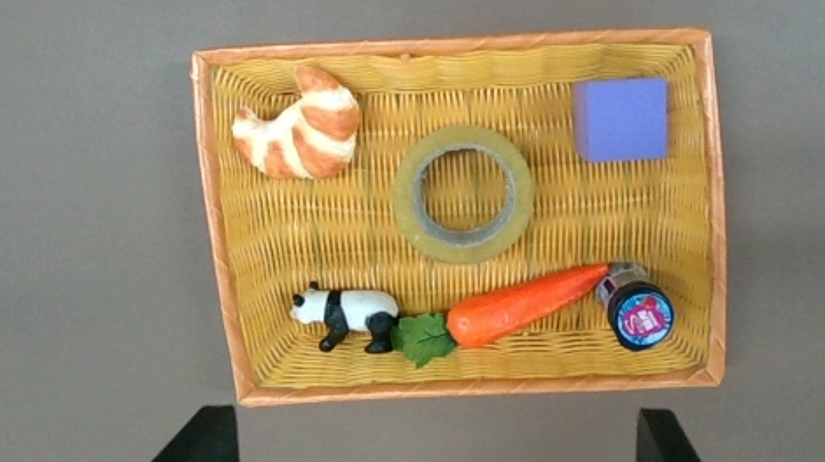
- Does the tape stretch wider than 6 cm? (yes/no)
- Yes
- Please tell me how long the yellow basket is. Round it. Tell me briefly.
- Around 40 cm, longest side.
- How wide should I open the fingers to get around the yellow basket? Round it. Tell me briefly.
- 28 cm
- Give me the depth of the tape. Round it. Tell me briefly.
- It's about 54 cm away.
- Judging by the image, how wide do you think the purple block is? Round it. Tell me briefly.
- That'd be about 7 cm.
